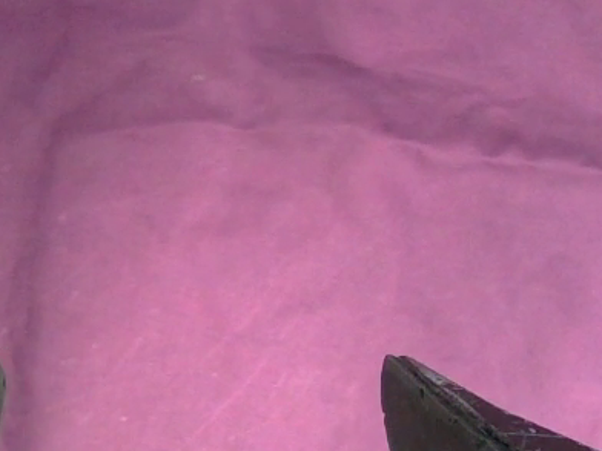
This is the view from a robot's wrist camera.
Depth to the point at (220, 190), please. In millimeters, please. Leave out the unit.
229
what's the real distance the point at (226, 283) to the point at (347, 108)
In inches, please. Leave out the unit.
3
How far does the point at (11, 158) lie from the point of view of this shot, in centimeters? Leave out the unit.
20
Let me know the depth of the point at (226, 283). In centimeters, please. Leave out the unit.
24
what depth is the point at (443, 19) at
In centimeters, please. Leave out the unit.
23
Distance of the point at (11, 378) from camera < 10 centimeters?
No.
